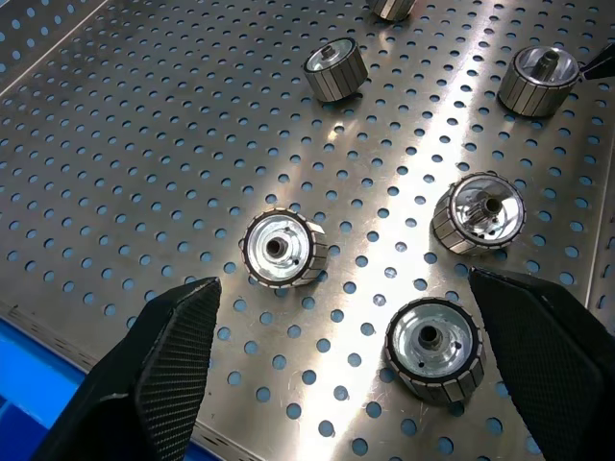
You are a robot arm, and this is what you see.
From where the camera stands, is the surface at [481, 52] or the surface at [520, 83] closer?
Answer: surface at [520, 83]
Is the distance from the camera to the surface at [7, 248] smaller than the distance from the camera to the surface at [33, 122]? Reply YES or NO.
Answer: YES
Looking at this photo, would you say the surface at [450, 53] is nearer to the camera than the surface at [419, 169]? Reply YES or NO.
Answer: NO
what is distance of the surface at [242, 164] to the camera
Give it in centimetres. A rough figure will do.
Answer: 25
